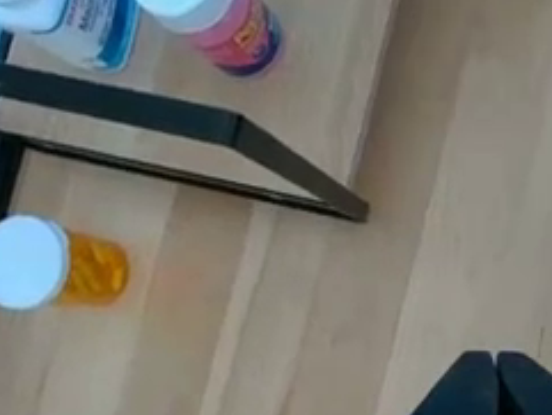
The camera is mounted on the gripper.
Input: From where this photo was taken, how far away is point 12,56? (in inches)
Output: It's 17.0 inches away.
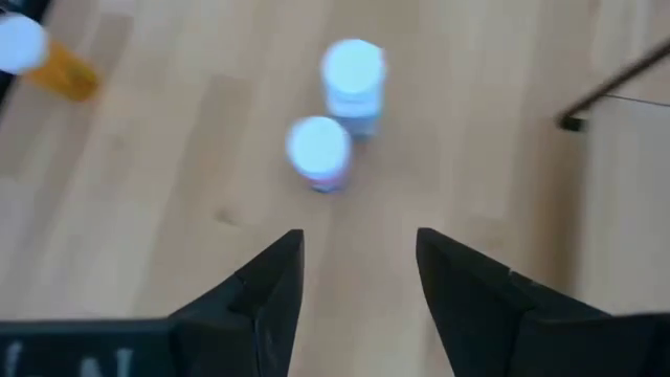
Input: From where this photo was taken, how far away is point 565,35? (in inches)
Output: It's 11.9 inches away.
